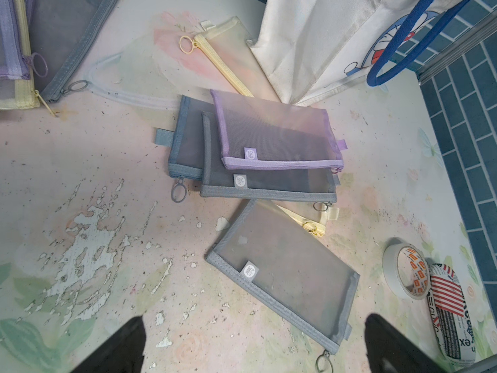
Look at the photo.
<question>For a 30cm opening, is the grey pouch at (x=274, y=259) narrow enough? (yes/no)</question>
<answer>Yes.</answer>
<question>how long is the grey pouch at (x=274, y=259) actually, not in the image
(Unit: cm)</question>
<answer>22.6</answer>
